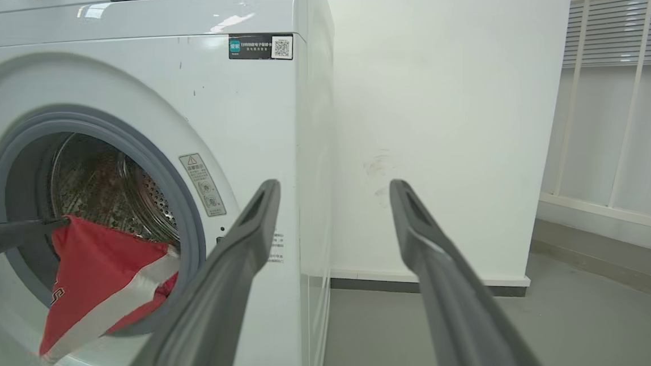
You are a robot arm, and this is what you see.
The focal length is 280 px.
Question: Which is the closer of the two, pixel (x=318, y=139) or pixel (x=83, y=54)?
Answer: Pixel (x=83, y=54) is the nearer one.

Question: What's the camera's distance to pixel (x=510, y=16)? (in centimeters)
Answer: Roughly 77.0cm from the viewpoint.

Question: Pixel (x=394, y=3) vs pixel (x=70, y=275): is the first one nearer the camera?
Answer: No

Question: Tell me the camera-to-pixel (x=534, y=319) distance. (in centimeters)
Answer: 86.6cm, roughly.

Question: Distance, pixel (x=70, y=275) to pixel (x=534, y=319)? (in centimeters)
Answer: It comes to 115.8cm.

